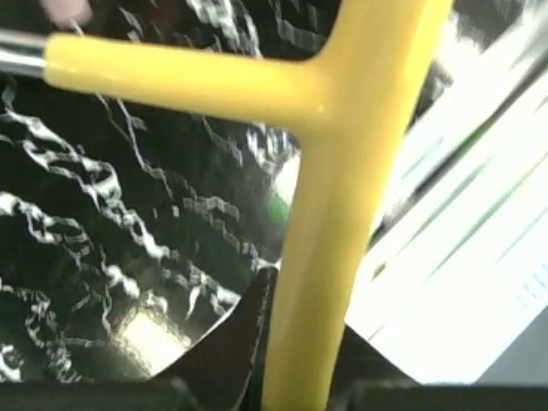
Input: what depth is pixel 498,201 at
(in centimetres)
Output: 44.8 cm
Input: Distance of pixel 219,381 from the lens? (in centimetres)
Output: 7.5 cm
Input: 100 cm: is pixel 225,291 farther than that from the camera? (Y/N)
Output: N
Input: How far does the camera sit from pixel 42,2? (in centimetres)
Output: 38.9 cm
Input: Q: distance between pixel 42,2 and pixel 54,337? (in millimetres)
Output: 234 mm
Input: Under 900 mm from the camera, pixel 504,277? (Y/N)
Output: Y
